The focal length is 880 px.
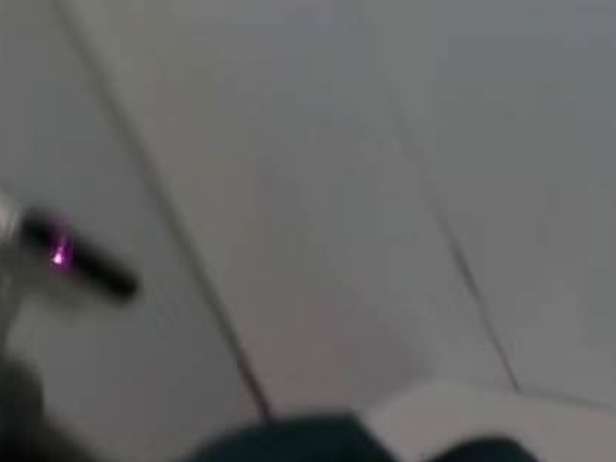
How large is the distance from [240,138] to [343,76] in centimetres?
28.8

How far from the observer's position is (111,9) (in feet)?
3.833

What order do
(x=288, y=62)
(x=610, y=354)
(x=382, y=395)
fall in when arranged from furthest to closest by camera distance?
(x=382, y=395) → (x=288, y=62) → (x=610, y=354)

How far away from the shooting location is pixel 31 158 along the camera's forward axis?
4.709 ft

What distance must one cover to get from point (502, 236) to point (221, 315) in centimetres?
87.7

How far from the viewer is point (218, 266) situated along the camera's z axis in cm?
134.6

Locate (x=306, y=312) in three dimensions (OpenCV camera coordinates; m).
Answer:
(-0.002, 0.102, 1.104)

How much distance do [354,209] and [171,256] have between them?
27.78 inches

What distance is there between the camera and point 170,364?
1.500m

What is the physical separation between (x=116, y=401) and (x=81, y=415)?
5.9cm

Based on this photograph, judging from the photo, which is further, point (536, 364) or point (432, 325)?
point (432, 325)

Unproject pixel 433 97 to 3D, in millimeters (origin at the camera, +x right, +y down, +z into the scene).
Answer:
(92, -97, 643)

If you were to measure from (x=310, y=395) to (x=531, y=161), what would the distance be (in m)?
0.741

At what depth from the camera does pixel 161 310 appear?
149.1 centimetres

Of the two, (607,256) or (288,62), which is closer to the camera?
(607,256)

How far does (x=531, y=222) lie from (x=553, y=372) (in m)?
0.139

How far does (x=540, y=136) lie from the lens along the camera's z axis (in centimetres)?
56.4

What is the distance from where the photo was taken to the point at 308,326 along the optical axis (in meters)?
1.124

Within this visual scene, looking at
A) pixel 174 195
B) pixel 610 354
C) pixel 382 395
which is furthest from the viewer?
pixel 174 195

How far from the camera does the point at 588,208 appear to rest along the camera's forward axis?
55.8cm

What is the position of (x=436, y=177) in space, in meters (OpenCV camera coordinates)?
(0.101, -0.042, 0.691)

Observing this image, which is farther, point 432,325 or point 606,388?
point 432,325

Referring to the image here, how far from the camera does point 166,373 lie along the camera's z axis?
4.917 feet
